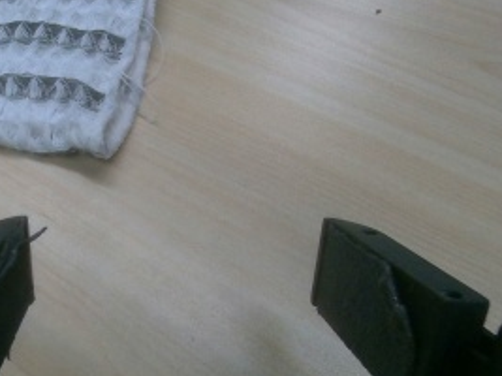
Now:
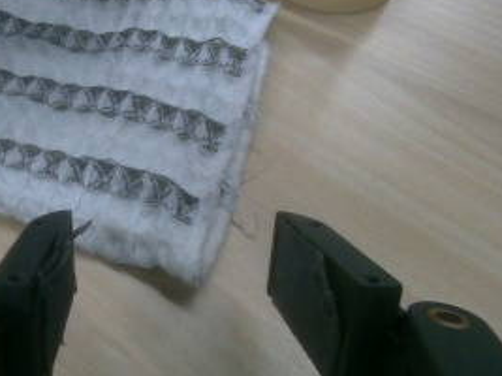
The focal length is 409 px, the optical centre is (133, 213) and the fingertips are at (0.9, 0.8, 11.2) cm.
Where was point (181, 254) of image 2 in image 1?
[87, 129]
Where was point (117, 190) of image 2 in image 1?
[35, 96]
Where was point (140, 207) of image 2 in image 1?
[54, 105]
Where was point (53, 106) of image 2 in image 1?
out of view
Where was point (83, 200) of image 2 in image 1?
[6, 106]
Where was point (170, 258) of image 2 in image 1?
[79, 135]
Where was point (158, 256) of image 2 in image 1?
[71, 137]
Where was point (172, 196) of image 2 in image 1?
[81, 93]
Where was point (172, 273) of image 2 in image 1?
[82, 147]
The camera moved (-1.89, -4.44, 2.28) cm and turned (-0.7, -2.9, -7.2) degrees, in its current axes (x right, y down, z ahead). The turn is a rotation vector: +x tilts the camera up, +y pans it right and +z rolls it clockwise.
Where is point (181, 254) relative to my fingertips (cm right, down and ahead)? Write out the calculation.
Same point in image 1: (87, 129)
Lens distortion: small
Corrected for the turn = (87, 129) rotated by (0.7, 2.9, 7.2) degrees = (119, 120)
Parallax in y = 120 − 254 = -134 px
Pixels from centre = 120 − 213 = -93 px
Depth = (focal length × move down − pixels from centre × move ahead) ÷ parallax = (409 × (-4.44) − (-93) × 2.28) ÷ (-134) = (-1815.96 − (-212.04)) ÷ (-134) = -1603.92 ÷ (-134) = 12.0 cm
Right of the camera = (x − centre x) × depth ÷ focal length = (181 − 133) × 12.0 ÷ 409 = 1.4 cm
Down from the camera = (y − centre y) × depth ÷ focal length = (254 − 213) × 12.0 ÷ 409 = 1.2 cm
From the fingertips = (right, down, depth) − fingertips = (1.4, 1.2, 12.0) − (0.9, 0.8, 11.2) = (0.5, 0.4, 0.8) cm
Between the fingers? maybe
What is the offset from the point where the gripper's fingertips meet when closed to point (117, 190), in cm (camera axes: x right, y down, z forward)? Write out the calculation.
Same point in image 1: (35, 96)
Lens distortion: small
Corrected for the turn = (35, 96) rotated by (0.7, 2.9, 7.2) degrees = (72, 82)
Parallax in y = 82 − 190 = -108 px
Pixels from centre = 82 − 213 = -131 px
Depth = (focal length × move down − pixels from centre × move ahead) ÷ parallax = (409 × (-4.44) − (-131) × 2.28) ÷ (-108) = (-1815.96 − (-298.68)) ÷ (-108) = -1517.28 ÷ (-108) = 14.0 cm
Right of the camera = (x − centre x) × depth ÷ focal length = (117 − 133) × 14.0 ÷ 409 = -0.5 cm
Down from the camera = (y − centre y) × depth ÷ focal length = (190 − 213) × 14.0 ÷ 409 = -0.8 cm
From the fingertips = (right, down, depth) − fingertips = (-0.5, -0.8, 14.0) − (0.9, 0.8, 11.2) = (-1.4, -1.6, 2.8) cm
Between the fingers? no
